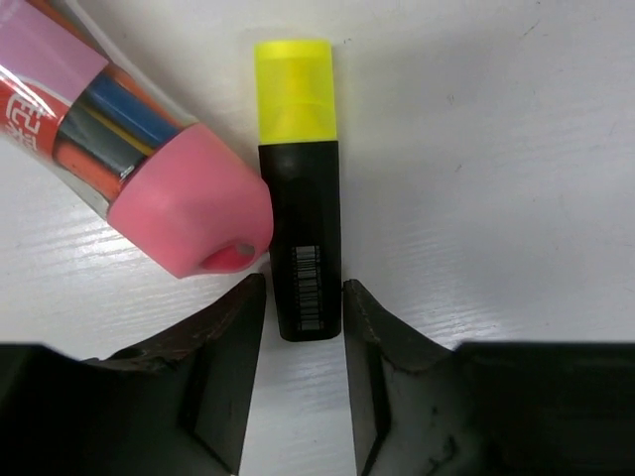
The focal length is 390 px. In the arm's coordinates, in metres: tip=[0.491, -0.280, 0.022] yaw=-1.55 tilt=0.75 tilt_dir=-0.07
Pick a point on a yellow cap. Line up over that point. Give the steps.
Yellow cap: at (294, 69)
Where the gripper would land: (301, 285)
Error right in the picture ≈ -0.003 m
Error up in the picture ≈ 0.075 m
Picture right, in the arm's axes = (cos(yaw), sin(yaw)) = (cos(-1.55), sin(-1.55)) = (0.021, -1.000)
Picture up, in the arm's axes = (-sin(yaw), cos(yaw)) = (1.000, 0.021)
Move = error right × picture right + error up × picture up = -0.003 × (0.021, -1.000) + 0.075 × (1.000, 0.021) = (0.075, 0.005) m
New position = tip + move = (0.491, -0.280) + (0.075, 0.005) = (0.566, -0.275) m
Distance to move = √(0.075² + 0.005²) = 0.075 m
Lined up before moving (within 0.02 m)? 0.075 ≥ 0.02, so no
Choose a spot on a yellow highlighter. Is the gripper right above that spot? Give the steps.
Yellow highlighter: at (299, 149)
Where the gripper would land: (301, 285)
Error right in the picture ≈ -0.002 m
Error up in the picture ≈ 0.050 m
Picture right, in the arm's axes = (cos(yaw), sin(yaw)) = (cos(-1.55), sin(-1.55)) = (0.021, -1.000)
Picture up, in the arm's axes = (-sin(yaw), cos(yaw)) = (1.000, 0.021)
Move = error right × picture right + error up × picture up = -0.002 × (0.021, -1.000) + 0.050 × (1.000, 0.021) = (0.050, 0.003) m
New position = tip + move = (0.491, -0.280) + (0.050, 0.003) = (0.541, -0.277) m
Distance to move = √(0.050² + 0.003²) = 0.050 m
Lined up (within 0.02 m)? 0.050 ≥ 0.02, so no
